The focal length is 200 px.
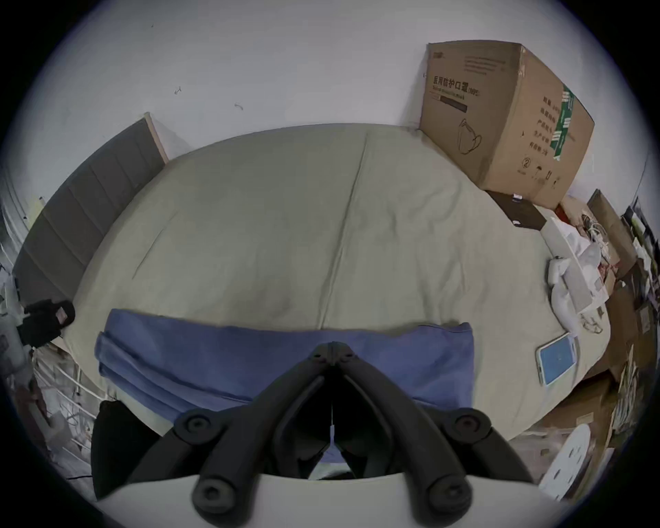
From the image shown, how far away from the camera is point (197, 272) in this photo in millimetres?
312

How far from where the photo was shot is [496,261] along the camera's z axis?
29.7 centimetres

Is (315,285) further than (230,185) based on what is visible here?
No

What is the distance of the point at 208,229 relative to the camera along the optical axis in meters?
0.378

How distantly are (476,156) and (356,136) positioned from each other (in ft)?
1.482

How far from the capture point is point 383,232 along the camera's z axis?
34.5 cm

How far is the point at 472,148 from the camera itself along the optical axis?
0.449 meters

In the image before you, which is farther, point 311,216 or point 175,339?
point 311,216

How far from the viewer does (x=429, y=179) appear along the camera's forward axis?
18.21 inches

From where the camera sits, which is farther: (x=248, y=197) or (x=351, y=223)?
(x=248, y=197)

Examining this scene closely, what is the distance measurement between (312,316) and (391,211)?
26.3cm

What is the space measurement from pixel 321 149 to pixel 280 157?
0.140 metres

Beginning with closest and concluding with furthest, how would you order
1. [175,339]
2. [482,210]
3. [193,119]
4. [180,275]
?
[175,339] < [180,275] < [482,210] < [193,119]

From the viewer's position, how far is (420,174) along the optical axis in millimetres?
475

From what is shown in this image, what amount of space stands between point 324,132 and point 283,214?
0.571 meters

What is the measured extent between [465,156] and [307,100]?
74.1 cm

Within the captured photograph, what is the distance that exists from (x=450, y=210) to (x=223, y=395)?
0.544m

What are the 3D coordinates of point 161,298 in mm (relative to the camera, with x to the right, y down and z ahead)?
(-322, 66, 280)

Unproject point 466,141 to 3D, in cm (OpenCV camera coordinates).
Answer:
(46.5, -41.9, 47.0)

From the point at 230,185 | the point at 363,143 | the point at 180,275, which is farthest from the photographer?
the point at 363,143

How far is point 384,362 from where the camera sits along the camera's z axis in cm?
21.1

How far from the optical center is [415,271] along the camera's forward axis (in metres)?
0.294

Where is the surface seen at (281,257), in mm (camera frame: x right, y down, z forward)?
(-82, -12, 320)
